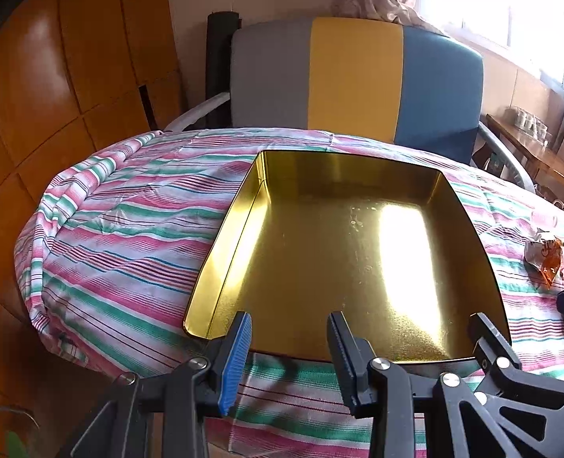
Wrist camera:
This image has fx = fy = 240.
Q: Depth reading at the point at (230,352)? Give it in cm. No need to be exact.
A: 8
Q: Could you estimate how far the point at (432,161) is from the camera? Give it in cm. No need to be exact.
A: 42
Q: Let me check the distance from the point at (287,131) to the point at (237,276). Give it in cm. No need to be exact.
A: 38
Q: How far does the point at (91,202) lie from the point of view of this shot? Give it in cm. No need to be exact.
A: 42
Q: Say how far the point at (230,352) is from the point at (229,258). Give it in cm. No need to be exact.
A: 18
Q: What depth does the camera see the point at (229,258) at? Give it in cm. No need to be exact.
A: 26
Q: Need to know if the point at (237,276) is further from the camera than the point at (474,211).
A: no
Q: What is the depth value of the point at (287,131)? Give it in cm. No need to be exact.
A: 52
